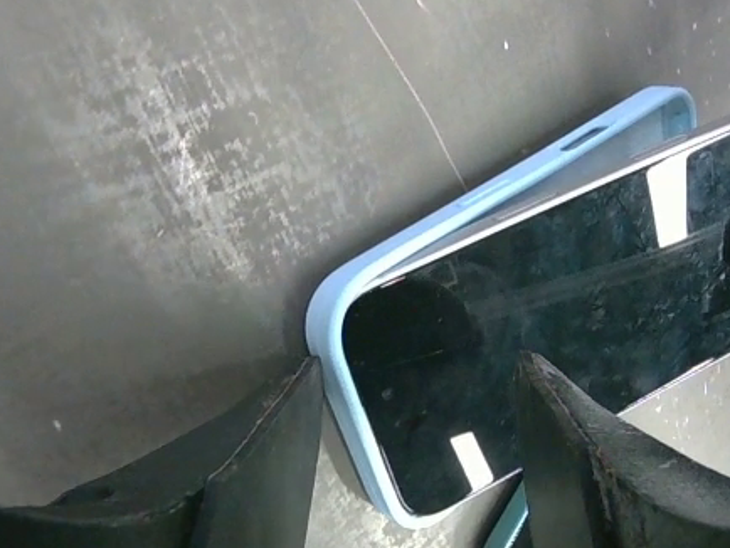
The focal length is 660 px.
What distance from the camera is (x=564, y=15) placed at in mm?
186

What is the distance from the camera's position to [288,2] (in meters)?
0.135

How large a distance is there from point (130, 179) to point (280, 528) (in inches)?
2.65

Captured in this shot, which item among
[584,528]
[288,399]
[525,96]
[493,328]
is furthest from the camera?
[525,96]

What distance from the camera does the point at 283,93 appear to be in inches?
5.44

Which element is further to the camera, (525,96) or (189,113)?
(525,96)

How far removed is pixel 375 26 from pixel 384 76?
11 millimetres

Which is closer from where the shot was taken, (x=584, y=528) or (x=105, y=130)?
(x=584, y=528)

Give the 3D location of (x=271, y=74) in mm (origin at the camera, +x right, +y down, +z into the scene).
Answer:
(-19, -41, 136)

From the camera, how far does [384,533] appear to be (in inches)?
6.97

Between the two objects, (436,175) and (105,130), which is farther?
(436,175)

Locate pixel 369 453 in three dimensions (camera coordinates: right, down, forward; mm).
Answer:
(1, 42, 155)

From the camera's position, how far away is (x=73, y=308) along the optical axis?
121 mm

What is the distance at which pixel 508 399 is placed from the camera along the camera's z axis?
166 mm

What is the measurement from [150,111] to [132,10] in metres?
0.017

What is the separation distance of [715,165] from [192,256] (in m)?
0.133

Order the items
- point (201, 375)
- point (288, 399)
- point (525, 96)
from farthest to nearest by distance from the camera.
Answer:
point (525, 96) → point (201, 375) → point (288, 399)

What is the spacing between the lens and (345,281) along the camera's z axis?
0.145 metres

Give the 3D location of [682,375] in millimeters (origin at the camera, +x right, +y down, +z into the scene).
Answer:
(94, 30, 187)

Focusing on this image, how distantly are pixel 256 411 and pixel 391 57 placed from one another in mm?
88

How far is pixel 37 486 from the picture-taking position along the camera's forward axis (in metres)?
0.122

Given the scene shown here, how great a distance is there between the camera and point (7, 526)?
0.044 m
